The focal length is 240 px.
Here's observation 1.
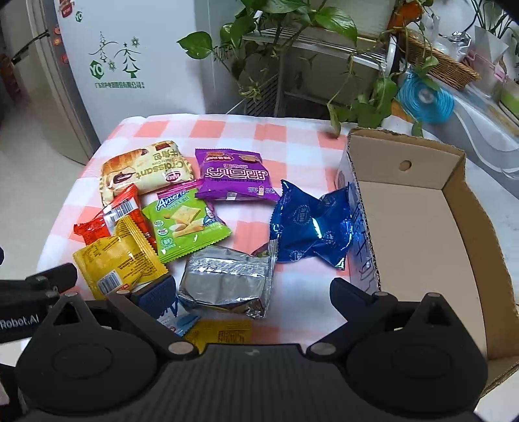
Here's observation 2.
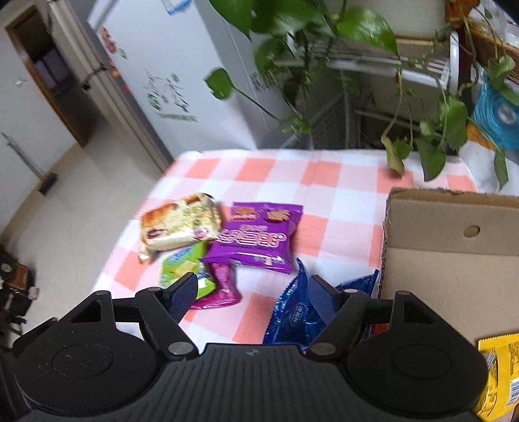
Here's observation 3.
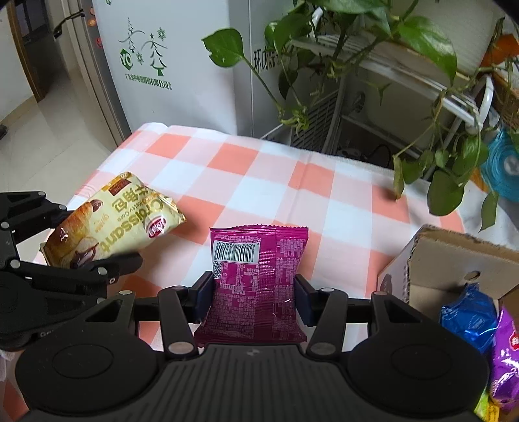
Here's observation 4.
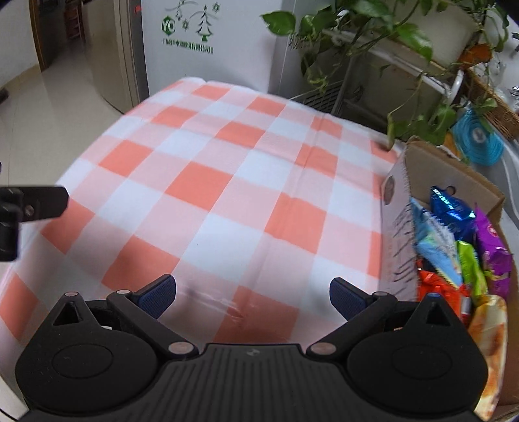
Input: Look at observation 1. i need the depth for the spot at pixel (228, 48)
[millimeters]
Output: ~373 mm
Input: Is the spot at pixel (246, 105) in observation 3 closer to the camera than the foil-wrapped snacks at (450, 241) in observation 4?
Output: No
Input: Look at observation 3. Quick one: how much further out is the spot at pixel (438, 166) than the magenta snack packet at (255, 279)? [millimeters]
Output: ~67 mm
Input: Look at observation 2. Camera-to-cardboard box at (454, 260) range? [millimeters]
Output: ~175 mm
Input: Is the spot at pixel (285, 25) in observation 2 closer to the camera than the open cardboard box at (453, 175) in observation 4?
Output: Yes
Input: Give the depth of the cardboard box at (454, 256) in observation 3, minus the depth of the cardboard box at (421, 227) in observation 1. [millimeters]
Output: -110 mm
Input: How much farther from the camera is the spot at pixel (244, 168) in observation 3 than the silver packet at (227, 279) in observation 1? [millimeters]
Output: 105 mm
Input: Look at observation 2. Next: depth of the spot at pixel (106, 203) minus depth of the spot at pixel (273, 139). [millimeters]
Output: ~652 mm
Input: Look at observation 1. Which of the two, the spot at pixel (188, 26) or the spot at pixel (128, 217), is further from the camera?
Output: The spot at pixel (188, 26)
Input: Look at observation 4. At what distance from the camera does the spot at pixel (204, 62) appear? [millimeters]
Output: ~452 mm
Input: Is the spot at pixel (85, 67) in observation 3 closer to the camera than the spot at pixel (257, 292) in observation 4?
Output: No
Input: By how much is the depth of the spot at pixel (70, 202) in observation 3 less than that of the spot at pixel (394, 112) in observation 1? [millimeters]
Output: 93 mm
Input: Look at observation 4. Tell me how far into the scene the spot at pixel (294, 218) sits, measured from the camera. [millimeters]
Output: ~236 mm
